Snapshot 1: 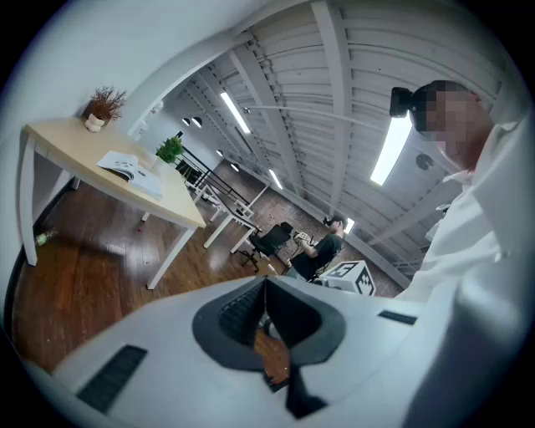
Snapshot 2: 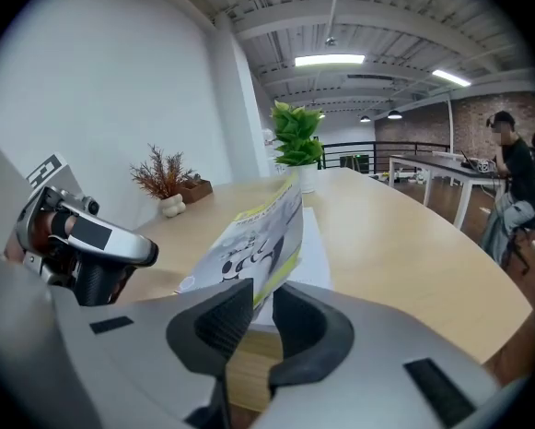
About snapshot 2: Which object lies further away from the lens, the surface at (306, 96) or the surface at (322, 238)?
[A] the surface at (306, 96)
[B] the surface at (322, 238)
A
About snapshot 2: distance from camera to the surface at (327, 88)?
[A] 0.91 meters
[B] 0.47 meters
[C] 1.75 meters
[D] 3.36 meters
D
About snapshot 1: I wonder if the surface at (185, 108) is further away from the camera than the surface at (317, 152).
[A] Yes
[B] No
A
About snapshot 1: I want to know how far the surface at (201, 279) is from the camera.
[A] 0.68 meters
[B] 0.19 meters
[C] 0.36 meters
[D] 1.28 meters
D
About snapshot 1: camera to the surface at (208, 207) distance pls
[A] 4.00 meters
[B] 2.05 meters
A
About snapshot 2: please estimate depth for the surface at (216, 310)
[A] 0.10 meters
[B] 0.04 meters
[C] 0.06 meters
C
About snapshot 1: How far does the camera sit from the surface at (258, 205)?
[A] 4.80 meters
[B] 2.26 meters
A
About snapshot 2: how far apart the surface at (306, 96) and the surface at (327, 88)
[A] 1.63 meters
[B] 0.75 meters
B
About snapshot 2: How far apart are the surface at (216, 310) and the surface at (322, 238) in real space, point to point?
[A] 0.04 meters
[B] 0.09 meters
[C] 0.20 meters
C
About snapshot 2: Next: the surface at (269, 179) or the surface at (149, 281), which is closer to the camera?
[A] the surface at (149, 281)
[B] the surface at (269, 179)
A
